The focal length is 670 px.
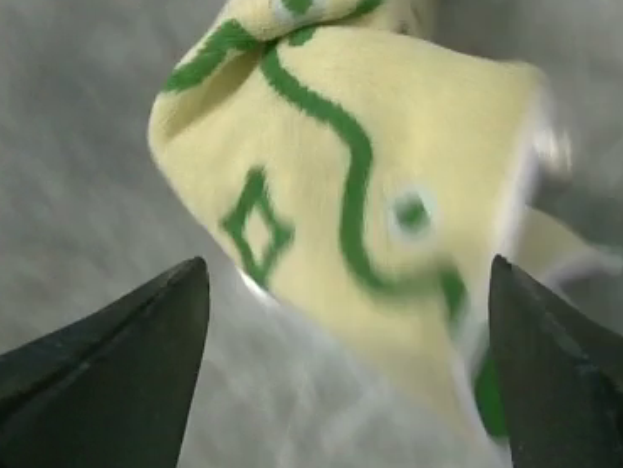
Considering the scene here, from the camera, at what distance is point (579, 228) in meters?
0.304

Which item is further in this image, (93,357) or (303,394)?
(303,394)

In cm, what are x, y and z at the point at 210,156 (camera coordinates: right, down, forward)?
(-3.9, -3.1, 26.2)

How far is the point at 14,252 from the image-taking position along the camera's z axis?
19.21 inches

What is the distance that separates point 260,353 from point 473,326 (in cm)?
19.9

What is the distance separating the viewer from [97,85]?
0.466 meters

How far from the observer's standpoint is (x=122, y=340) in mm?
102

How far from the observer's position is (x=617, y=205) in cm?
29.7

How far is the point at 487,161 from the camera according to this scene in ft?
0.667

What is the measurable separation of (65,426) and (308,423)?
0.951 feet

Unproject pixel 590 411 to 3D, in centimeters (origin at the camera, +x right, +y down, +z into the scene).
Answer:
(3.3, 2.1, 7.8)

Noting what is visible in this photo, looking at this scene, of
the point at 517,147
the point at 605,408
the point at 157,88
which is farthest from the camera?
the point at 157,88

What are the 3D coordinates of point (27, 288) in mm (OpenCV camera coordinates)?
(-195, 37, 477)

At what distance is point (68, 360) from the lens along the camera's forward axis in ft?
0.304

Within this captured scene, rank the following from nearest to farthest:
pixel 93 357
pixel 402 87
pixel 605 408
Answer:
1. pixel 605 408
2. pixel 93 357
3. pixel 402 87

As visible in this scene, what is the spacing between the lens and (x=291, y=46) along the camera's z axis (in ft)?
0.825

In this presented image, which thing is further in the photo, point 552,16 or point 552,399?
point 552,16

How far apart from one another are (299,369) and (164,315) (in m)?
0.255

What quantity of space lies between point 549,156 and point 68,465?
0.913 feet

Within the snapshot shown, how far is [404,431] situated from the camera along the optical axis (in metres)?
0.337

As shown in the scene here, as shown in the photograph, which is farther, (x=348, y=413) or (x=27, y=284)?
(x=27, y=284)

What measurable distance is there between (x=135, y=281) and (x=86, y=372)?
0.350m

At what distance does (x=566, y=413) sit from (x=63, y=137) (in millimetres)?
450
